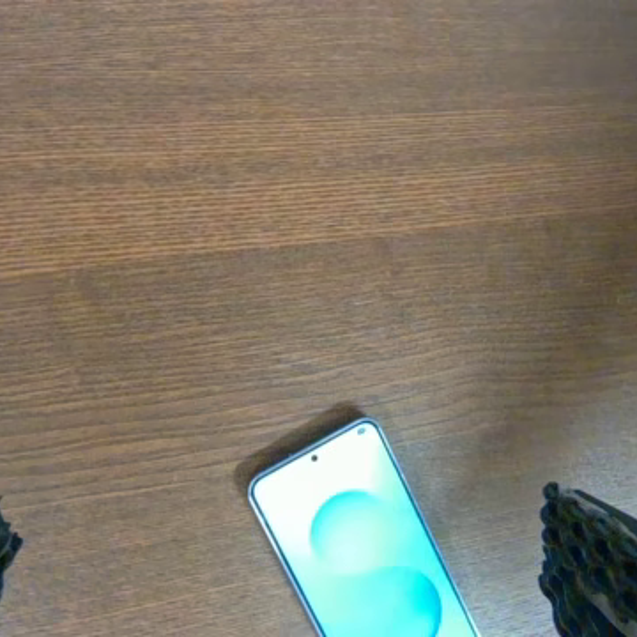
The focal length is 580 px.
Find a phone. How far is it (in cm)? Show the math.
Position in the image: (333, 501)
Edges: (295, 586), (426, 524)
Apparent size = √((426 - 295)² + (586 - 524)²) = 145 px
Actual size ≈ 7.0 cm
Depth = focal length · actual size / apparent size = 580 · 7.0 / 145 = 28.0 cm
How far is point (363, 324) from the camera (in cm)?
28.3
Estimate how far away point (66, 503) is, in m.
0.254
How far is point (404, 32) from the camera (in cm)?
28.6
